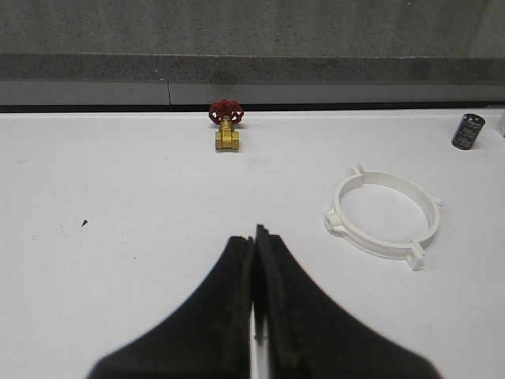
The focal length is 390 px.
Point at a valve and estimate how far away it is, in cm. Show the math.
Location: (226, 114)
Edge pixels: (226, 99), (226, 148)
Size in the image = 148 - 99 = 49 px
True size ≈ 7.2 cm
Depth = focal length * true size / size in the image = 390 * 7.2 / 49 = 57.3 cm
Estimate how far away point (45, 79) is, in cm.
56.2
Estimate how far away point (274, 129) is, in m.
0.593
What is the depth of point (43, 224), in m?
0.432
